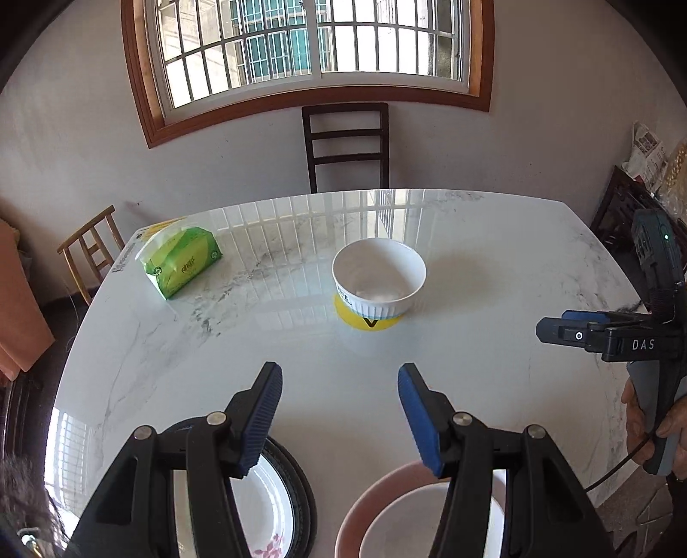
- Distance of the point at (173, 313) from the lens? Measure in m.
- approx. 0.364 m
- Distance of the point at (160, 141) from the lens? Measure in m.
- approx. 0.783 m
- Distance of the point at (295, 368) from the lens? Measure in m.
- approx. 0.299 m
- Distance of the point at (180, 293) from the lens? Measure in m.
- approx. 0.390 m
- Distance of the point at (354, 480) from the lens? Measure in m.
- approx. 0.212 m
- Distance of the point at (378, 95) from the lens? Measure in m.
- approx. 0.803 m
